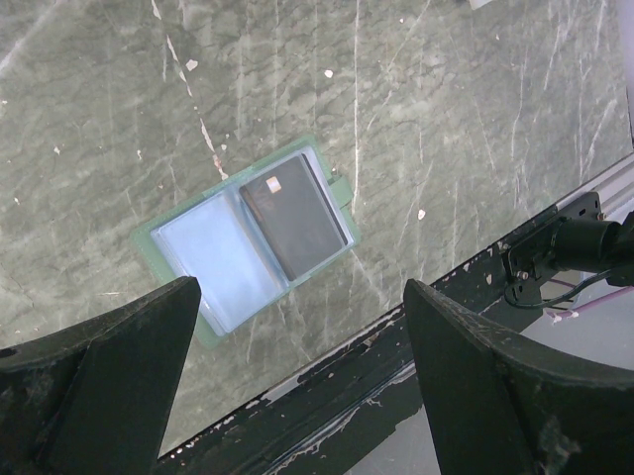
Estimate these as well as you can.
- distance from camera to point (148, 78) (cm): 26.1
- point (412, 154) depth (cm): 37.4
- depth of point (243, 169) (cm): 29.7
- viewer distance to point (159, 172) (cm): 26.9
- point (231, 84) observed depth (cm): 28.7
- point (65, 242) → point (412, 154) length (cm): 29.6
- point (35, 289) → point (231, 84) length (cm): 19.1
